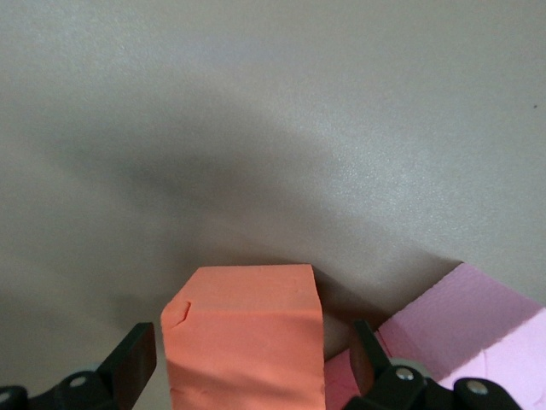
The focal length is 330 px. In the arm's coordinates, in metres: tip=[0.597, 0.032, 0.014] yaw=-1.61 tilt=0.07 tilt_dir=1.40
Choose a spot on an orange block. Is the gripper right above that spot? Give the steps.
Orange block: at (243, 333)
Going straight down, the gripper lands at: (253, 326)
Error right in the picture ~ 0.002 m
Error up in the picture ~ 0.017 m (measured parallel to the ground, though from here the point appears below the landing spot)
Picture right, in the arm's axes = (cos(yaw), sin(yaw)) = (cos(-1.61), sin(-1.61)) = (-0.039, -0.999)
Picture up, in the arm's axes = (-sin(yaw), cos(yaw)) = (0.999, -0.039)
Move = error right * picture right + error up * picture up = 0.002 * (-0.039, -0.999) + 0.017 * (0.999, -0.039) = (0.017, -0.003) m
New position = tip + move = (0.597, 0.032) + (0.017, -0.003) = (0.614, 0.029) m
Distance to move = sqrt(0.017**2 + (-0.003)**2) = 0.017 m
Lined up (within 0.02 m)? 0.017 < 0.02, so yes
